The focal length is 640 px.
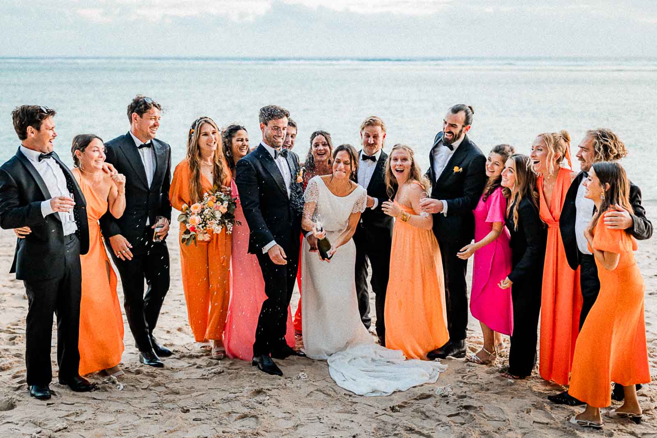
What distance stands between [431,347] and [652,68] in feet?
276

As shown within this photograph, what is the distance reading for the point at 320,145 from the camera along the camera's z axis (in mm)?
6207

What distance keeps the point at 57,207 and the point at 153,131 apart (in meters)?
1.42

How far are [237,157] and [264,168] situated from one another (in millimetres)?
805

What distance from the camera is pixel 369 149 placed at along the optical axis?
20.4 feet

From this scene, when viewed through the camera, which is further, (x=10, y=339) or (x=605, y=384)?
(x=10, y=339)

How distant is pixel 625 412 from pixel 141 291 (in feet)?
13.6

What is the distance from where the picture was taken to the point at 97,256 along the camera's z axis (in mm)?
5402

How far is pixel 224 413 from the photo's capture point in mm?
4941

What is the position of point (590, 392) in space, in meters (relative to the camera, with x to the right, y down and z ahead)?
(1.88, 1.25, 4.61)

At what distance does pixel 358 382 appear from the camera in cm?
543

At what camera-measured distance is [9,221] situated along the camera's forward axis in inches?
183

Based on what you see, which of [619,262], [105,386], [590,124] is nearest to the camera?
[619,262]

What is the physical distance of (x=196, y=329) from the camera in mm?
6215

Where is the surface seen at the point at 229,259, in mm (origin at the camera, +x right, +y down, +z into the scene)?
(-942, 382, 6090)

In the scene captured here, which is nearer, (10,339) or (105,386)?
(105,386)

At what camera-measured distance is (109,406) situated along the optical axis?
5004mm

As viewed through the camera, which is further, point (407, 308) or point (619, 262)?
point (407, 308)

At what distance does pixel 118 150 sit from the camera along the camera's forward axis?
18.4 feet

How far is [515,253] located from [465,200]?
65 centimetres

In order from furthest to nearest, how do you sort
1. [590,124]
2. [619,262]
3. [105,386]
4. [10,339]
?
[590,124], [10,339], [105,386], [619,262]

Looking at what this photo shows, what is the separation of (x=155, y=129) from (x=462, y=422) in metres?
3.63

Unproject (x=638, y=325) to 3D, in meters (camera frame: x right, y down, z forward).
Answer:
(2.25, 0.77, 4.66)
